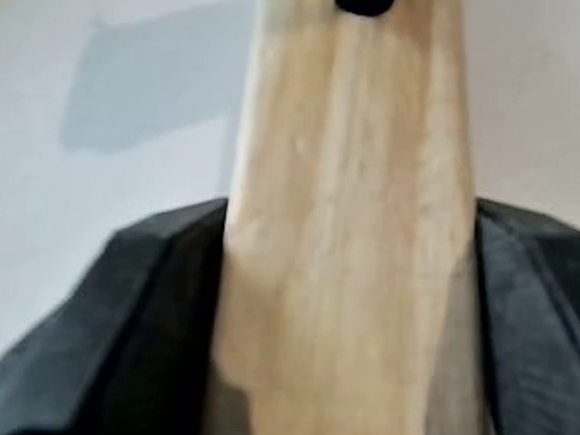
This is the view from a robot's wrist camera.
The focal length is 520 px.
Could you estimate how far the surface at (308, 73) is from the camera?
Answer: 93 mm from the camera.
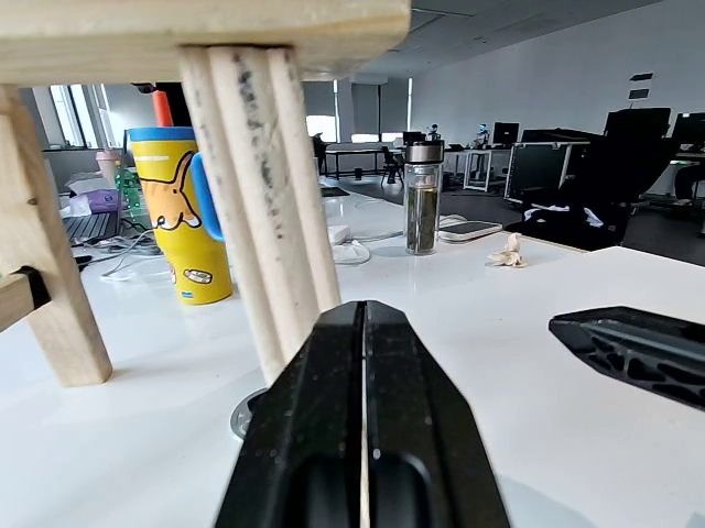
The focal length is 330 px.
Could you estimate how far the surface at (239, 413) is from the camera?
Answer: 248 mm from the camera.
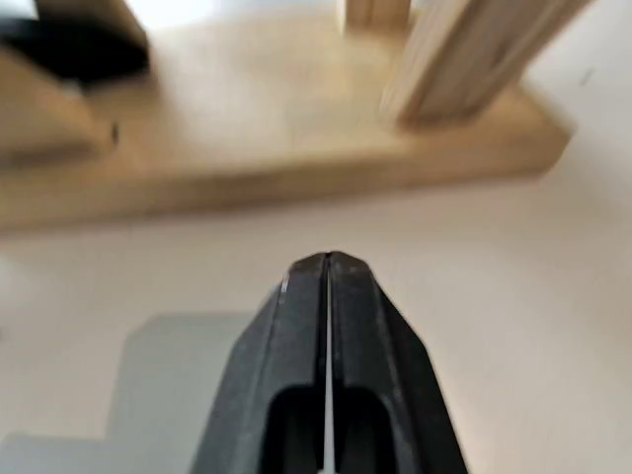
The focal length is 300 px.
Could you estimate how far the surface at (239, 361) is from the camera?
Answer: 57 mm from the camera.
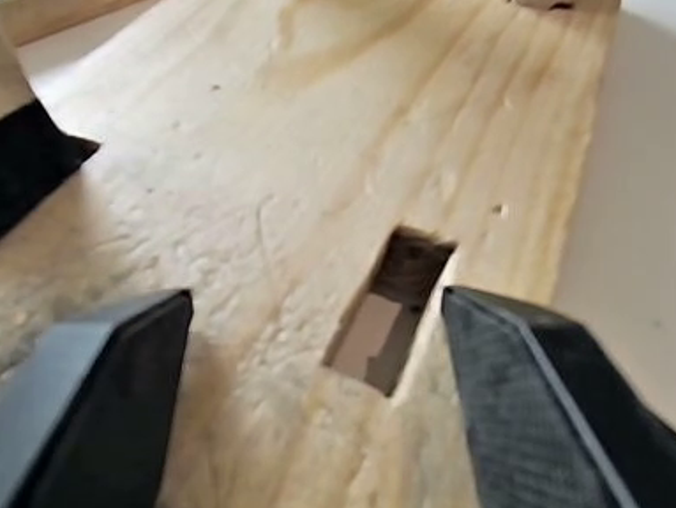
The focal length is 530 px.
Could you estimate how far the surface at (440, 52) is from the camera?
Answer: 172 mm from the camera.
